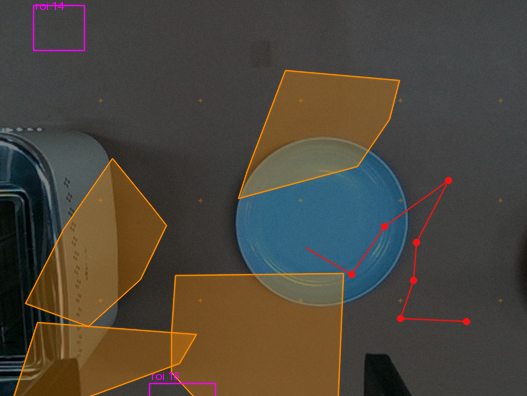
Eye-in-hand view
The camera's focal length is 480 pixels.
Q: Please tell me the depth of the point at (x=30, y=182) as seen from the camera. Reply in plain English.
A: It's 15.0 inches away.
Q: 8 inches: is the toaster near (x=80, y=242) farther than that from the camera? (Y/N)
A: Y
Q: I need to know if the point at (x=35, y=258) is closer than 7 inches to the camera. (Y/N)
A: N
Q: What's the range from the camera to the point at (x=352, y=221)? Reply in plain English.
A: 22.5 inches from the camera.
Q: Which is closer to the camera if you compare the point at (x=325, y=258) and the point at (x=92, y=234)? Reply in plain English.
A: That would be the point at (x=92, y=234).
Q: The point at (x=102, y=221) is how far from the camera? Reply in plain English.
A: That's 19.7 inches.
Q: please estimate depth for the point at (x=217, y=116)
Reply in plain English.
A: Roughly 21.9 inches from the viewpoint.
